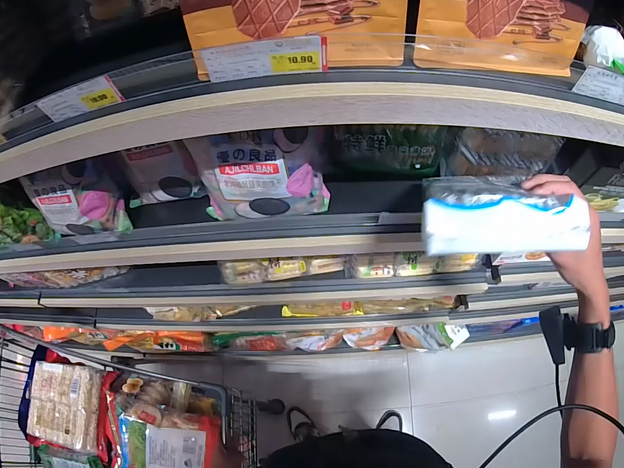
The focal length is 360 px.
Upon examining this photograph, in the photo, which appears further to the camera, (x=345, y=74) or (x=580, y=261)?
(x=580, y=261)

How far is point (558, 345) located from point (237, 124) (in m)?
0.423

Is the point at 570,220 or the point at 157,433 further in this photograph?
the point at 157,433

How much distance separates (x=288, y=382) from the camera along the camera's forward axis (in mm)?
1411

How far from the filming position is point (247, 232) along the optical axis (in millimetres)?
529

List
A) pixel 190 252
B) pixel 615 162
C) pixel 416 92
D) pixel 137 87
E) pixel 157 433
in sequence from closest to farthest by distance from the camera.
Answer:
pixel 416 92
pixel 137 87
pixel 615 162
pixel 190 252
pixel 157 433

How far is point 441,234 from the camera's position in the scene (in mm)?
297

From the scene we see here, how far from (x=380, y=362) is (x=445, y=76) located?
134.4 centimetres

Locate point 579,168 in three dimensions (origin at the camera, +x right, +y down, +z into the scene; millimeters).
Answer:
(375, -105, 406)

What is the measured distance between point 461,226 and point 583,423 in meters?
0.284

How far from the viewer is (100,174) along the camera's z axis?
17.96 inches

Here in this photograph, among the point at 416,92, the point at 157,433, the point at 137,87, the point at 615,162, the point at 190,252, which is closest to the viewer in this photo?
the point at 416,92

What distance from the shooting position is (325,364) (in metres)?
1.413

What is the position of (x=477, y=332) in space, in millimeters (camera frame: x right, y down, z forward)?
(602, 357, 1185)

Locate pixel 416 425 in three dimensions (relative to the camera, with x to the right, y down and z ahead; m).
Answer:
(0.413, 0.778, 1.276)

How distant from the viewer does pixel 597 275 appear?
0.293m

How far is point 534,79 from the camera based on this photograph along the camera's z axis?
25.7 cm

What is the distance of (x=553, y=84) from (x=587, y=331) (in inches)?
10.47

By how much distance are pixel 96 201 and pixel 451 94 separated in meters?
0.484

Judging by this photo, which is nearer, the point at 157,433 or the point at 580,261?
the point at 580,261

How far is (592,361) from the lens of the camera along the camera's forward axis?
0.959 ft

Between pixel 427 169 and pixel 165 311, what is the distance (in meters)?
0.795

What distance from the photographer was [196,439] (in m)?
0.701
